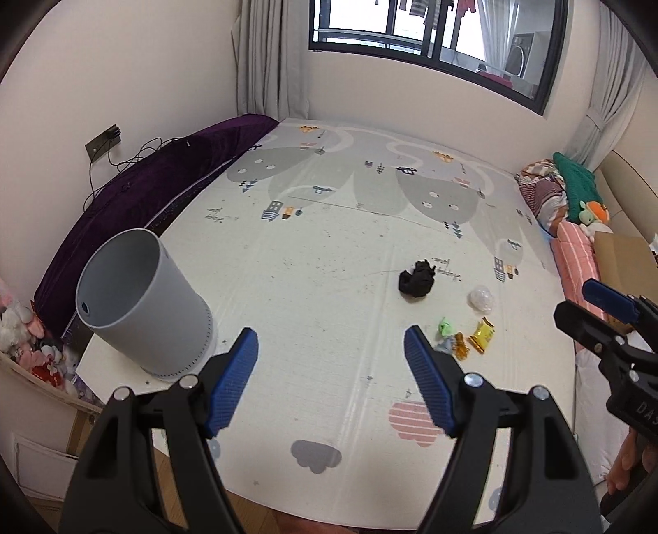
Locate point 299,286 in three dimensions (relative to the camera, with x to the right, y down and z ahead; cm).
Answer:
(-8.5, 5.4, 65.9)

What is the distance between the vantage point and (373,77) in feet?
3.798

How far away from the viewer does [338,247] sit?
0.744 metres

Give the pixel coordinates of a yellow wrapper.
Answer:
[482,334]

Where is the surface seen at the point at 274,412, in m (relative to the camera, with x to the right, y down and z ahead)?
(-0.121, 0.311, 0.461)

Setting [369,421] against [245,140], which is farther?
[245,140]

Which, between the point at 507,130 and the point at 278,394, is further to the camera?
the point at 507,130

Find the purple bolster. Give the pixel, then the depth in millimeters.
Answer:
[156, 193], 747 millimeters

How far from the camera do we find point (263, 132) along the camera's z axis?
1240 mm

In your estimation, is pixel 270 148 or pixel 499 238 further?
pixel 270 148

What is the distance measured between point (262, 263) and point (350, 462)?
0.555 metres

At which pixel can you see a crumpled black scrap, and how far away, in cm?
(416, 279), 61.2 cm

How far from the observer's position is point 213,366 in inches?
3.35

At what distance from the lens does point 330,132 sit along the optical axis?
128.8cm

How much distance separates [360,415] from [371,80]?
5.205 feet

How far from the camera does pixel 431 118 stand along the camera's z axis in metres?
1.235

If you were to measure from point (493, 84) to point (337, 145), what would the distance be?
3.497ft

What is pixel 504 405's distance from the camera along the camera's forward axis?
63mm

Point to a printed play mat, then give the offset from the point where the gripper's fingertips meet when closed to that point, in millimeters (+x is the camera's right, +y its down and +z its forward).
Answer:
(329, 263), offset (-5, -42, 578)

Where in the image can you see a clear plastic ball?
(482, 298)

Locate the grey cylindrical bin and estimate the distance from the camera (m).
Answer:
[140, 304], 0.293 m

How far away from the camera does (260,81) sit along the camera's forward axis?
1.165 metres

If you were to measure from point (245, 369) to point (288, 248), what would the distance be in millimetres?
649
